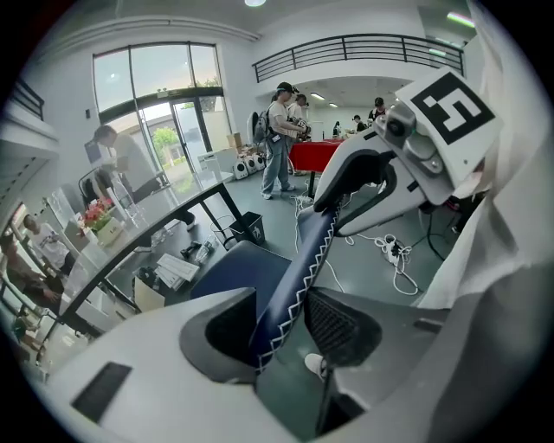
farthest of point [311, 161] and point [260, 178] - point [260, 178]
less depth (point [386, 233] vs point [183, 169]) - point [386, 233]
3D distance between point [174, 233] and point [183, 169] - 2.48 m
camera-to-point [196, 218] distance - 1.87 m
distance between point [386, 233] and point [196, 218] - 2.56 m
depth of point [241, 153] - 3.65 m
